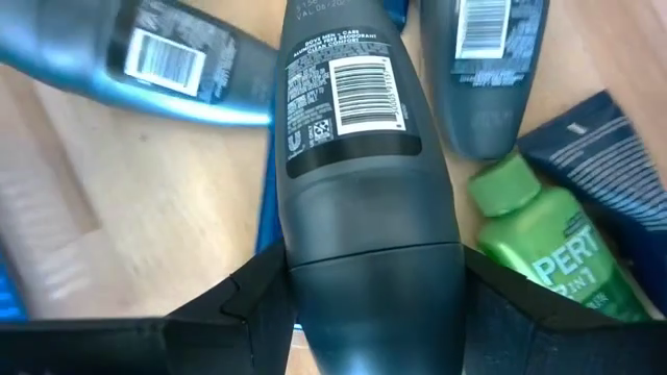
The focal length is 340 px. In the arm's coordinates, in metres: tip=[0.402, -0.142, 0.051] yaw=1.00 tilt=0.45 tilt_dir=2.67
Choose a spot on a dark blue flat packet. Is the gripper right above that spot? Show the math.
Dark blue flat packet: pixel (615, 156)
Spot straight below the gripper: (367, 249)
Offset right in the picture ≈ 0.091 m
Offset up in the picture ≈ 0.032 m
Picture right, in the arm's axes = (cos(yaw), sin(yaw)) = (cos(1.00), sin(1.00)) = (0.540, 0.841)
Picture up, in the arm's axes = (-sin(yaw), cos(yaw)) = (-0.841, 0.540)
Move = offset right × picture right + offset up × picture up = 0.091 × (0.540, 0.841) + 0.032 × (-0.841, 0.540) = (0.022, 0.094) m
New position = tip + move = (0.402, -0.142) + (0.022, 0.094) = (0.424, -0.048) m
Length of the move = √(0.022² + 0.094²) = 0.097 m
Lined up (within 0.02 m)? 0.097 ≥ 0.02, so no
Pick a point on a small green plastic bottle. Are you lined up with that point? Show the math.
Small green plastic bottle: pixel (551, 255)
Spot straight below the gripper: (367, 249)
Offset right in the picture ≈ 0.064 m
Offset up in the picture ≈ -0.003 m
Picture right, in the arm's axes = (cos(yaw), sin(yaw)) = (cos(1.00), sin(1.00)) = (0.540, 0.841)
Picture up, in the arm's axes = (-sin(yaw), cos(yaw)) = (-0.841, 0.540)
Move = offset right × picture right + offset up × picture up = 0.064 × (0.540, 0.841) + (-0.003) × (-0.841, 0.540) = (0.037, 0.052) m
New position = tip + move = (0.402, -0.142) + (0.037, 0.052) = (0.439, -0.090) m
Length of the move = √(0.037² + 0.052²) = 0.064 m
Lined up (within 0.02 m)? 0.064 ≥ 0.02, so no
